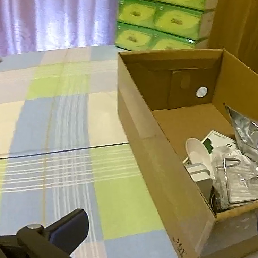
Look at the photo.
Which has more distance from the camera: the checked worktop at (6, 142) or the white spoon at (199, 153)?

The checked worktop

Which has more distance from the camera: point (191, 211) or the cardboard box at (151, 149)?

The cardboard box at (151, 149)

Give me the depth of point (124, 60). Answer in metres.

0.432 metres

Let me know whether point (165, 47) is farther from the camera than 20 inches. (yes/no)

Yes

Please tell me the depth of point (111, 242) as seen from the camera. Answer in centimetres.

29.7 centimetres

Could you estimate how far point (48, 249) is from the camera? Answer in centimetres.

7.9 centimetres

